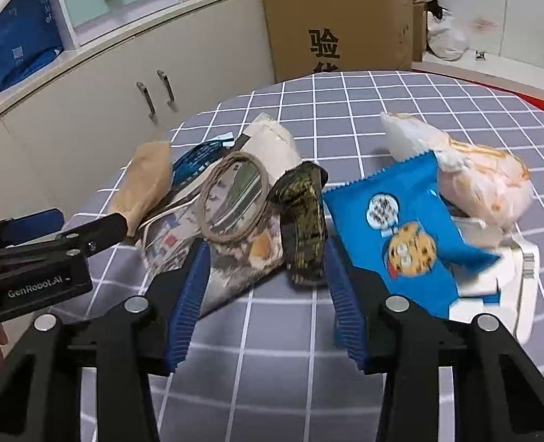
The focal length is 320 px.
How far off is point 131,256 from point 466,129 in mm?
328

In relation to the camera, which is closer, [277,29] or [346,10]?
[346,10]

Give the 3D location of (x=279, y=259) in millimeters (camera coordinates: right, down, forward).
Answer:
(5, 23, 188)

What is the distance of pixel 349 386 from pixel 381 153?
0.639 feet

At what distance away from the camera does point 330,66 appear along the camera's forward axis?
3.091ft

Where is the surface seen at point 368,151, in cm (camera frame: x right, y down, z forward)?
(8.6, -5.9, 26.7)

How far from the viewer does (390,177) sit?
16.6cm

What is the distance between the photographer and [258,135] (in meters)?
0.229

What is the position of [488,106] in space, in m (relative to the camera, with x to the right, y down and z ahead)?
(0.255, -0.121, 0.287)

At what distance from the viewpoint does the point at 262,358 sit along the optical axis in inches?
6.48

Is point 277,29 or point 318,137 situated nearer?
point 318,137

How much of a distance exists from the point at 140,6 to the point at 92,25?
15.9 centimetres

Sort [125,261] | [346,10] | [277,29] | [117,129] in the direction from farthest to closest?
[277,29]
[346,10]
[117,129]
[125,261]

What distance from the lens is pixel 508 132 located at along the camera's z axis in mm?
253

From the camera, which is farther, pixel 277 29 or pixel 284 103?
pixel 277 29

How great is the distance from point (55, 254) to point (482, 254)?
0.191 metres

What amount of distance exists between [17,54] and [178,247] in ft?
2.457

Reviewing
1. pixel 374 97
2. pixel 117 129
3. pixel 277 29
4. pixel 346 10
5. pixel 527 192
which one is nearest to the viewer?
pixel 527 192

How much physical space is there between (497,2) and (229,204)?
1.566 metres

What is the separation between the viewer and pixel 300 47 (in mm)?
947

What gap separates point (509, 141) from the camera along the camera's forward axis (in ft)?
0.803

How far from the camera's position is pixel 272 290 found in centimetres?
19.4

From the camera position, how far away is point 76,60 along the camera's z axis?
53.3 cm
